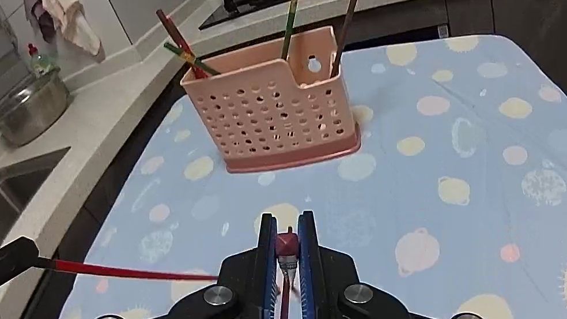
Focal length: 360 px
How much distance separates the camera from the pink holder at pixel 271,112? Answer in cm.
41.3 cm.

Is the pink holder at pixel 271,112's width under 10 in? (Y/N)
Y.

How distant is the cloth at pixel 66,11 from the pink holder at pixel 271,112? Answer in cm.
78.5 cm.

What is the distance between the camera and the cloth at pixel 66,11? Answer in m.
0.810 m.

